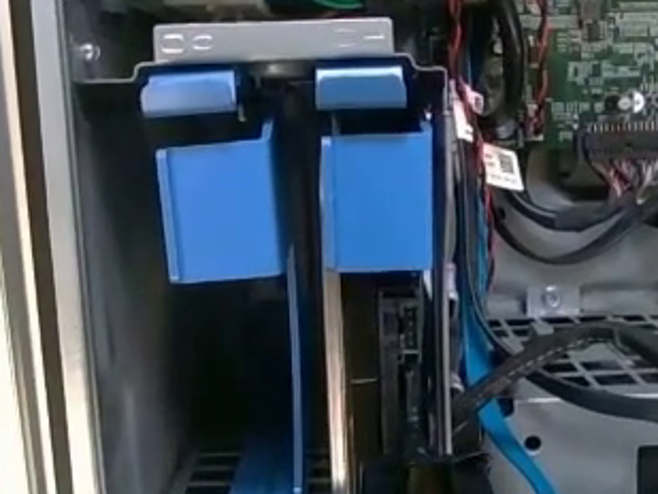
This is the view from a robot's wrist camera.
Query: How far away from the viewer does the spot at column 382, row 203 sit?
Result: About 6.3 in.
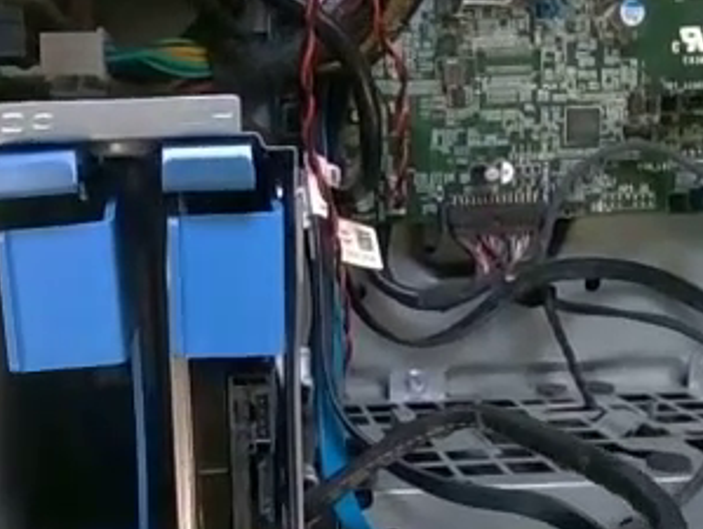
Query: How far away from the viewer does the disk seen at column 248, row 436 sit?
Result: About 7.0 in.
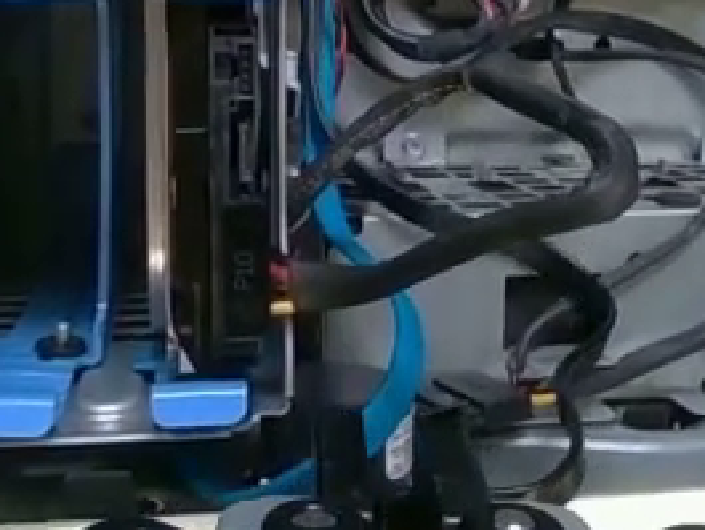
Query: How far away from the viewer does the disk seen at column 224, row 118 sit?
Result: About 7.1 in.
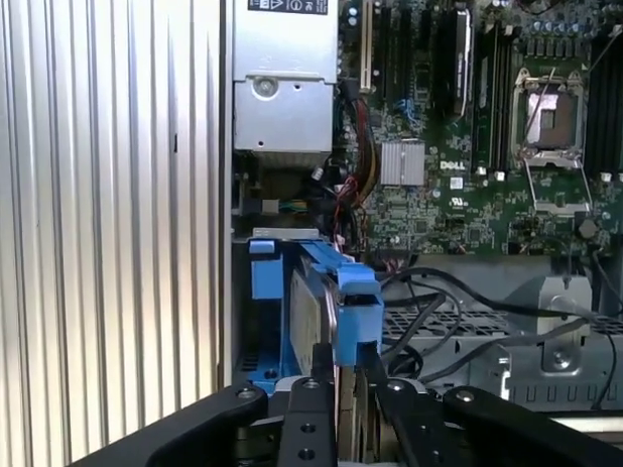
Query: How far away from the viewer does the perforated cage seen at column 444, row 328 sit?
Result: About 14.4 in.
